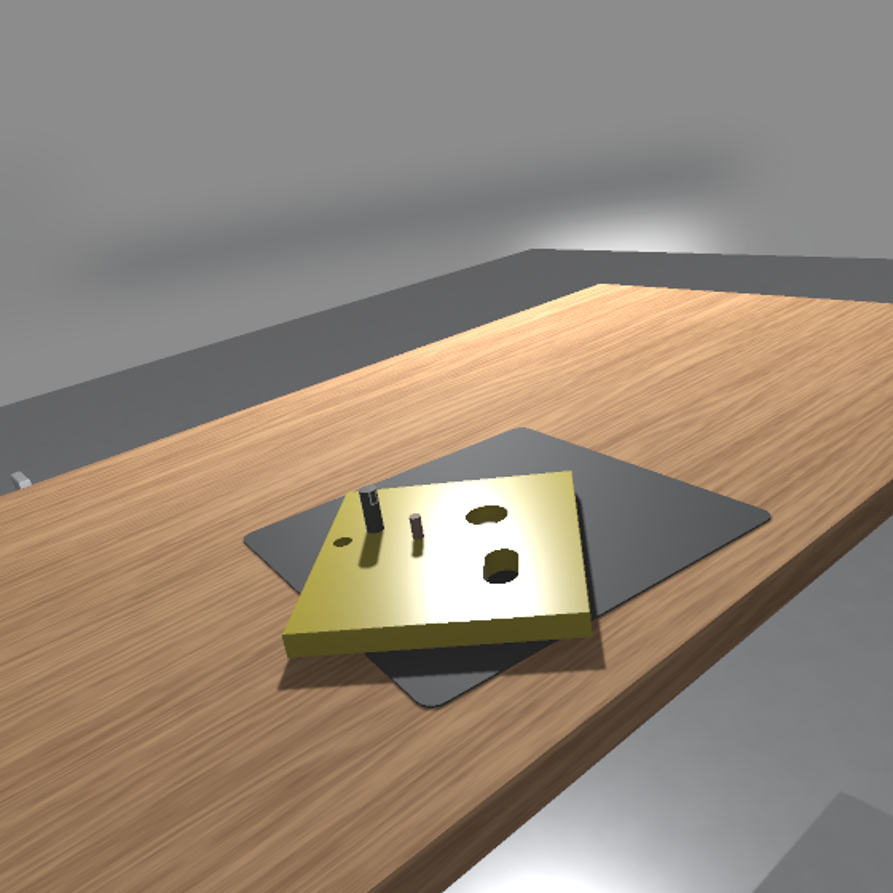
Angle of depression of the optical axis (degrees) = 22°
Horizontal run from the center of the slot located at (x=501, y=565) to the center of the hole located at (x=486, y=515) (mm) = 70 mm
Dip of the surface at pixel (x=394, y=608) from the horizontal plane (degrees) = 0°
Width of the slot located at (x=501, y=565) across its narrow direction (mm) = 22 mm
